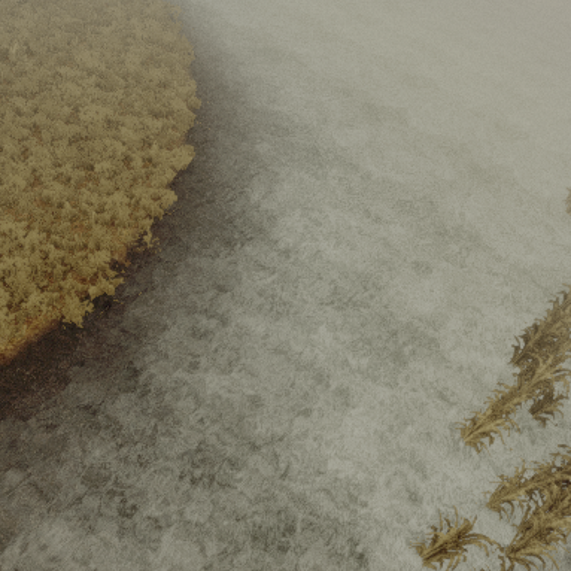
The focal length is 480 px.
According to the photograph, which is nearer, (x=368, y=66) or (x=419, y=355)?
(x=419, y=355)

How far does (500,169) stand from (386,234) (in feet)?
27.2

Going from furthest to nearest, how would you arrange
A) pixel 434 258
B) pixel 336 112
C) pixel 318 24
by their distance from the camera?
pixel 318 24, pixel 336 112, pixel 434 258

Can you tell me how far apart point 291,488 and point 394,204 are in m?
9.49

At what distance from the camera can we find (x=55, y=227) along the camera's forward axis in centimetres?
1038

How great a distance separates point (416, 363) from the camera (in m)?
11.5

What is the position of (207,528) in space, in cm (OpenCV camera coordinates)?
(-123, 379, 820)

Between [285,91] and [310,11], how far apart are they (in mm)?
10692

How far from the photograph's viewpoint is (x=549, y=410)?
1089cm

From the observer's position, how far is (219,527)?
827 cm

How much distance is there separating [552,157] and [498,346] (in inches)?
527

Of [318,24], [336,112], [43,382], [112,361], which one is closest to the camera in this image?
[43,382]

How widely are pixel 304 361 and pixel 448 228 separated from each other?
25.0 ft

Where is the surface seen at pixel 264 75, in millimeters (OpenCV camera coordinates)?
(-839, -8523, 18296)

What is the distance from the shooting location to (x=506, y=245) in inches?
619

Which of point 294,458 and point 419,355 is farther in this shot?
point 419,355

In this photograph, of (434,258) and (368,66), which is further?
(368,66)

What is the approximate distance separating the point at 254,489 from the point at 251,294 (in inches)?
163

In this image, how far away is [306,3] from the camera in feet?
84.2

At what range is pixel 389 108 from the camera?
781 inches

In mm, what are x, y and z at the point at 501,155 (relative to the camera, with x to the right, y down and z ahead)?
(9374, -5674, 19977)

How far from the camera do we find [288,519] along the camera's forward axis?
864 cm

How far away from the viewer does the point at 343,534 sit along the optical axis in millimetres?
8775
